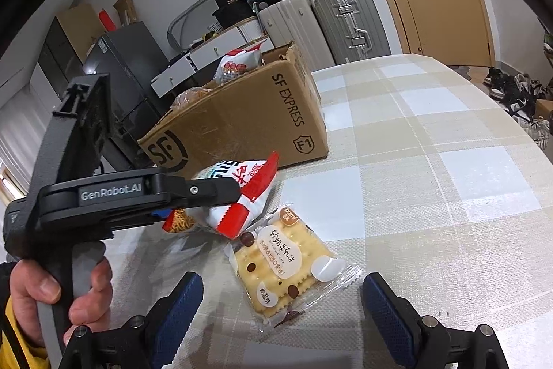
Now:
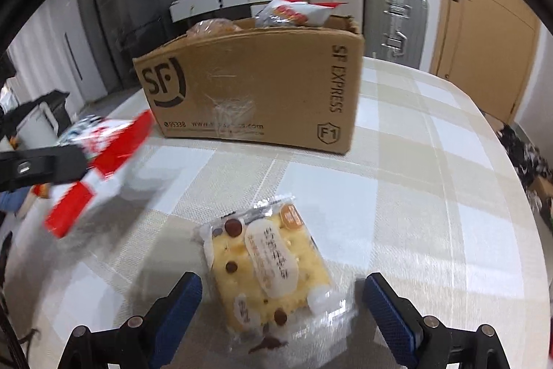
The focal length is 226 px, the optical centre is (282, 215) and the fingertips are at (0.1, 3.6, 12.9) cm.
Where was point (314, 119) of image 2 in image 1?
[288, 138]
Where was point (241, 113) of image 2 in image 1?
[234, 155]
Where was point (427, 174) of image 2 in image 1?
[404, 142]
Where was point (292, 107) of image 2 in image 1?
[268, 135]
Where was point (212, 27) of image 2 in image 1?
[188, 96]
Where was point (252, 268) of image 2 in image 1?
[267, 263]
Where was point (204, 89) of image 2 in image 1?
[199, 146]
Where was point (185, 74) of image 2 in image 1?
[181, 140]
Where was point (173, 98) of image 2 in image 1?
[180, 162]
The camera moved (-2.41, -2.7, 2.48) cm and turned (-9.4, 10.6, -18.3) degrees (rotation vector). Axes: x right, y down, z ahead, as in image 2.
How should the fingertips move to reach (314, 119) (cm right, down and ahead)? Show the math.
Match in image 1: (288, 138)
Lens distortion: small
Corrected for the turn = (288, 138) rotated by (9.4, -10.6, 18.3) degrees = (278, 94)
Parallax in x = 278 − 314 = -36 px
Pixels from centre = 278 − 282 = -4 px
Depth = (focal length × move right − pixels from centre × move ahead) / parallax = (226 × (-2.41) − (-4) × 2.48) / (-36) = (-544.66 − (-9.92)) / (-36) = -534.74 / (-36) = 14.9 cm
Right of the camera ≈ 2.3 cm
Down from the camera ≈ -6.8 cm
From the fingertips = (right, down, depth) − fingertips = (2.3, -6.8, 14.9) − (0.1, 3.6, 12.9) = (2.2, -10.4, 2.0) cm
Between the fingers? no
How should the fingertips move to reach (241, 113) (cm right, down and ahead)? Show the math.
Match in image 1: (234, 155)
Lens distortion: small
Corrected for the turn = (234, 155) rotated by (9.4, -10.6, 18.3) degrees = (215, 88)
Parallax in x = 215 − 241 = -26 px
Pixels from centre = 215 − 282 = -67 px
Depth = (focal length × move right − pixels from centre × move ahead) / parallax = (226 × (-2.41) − (-67) × 2.48) / (-26) = (-544.66 − (-166.16)) / (-26) = -378.5 / (-26) = 14.6 cm
Right of the camera ≈ -2.9 cm
Down from the camera ≈ -7.2 cm
From the fingertips = (right, down, depth) − fingertips = (-2.9, -7.2, 14.6) − (0.1, 3.6, 12.9) = (-3.0, -10.8, 1.7) cm
Between the fingers? no
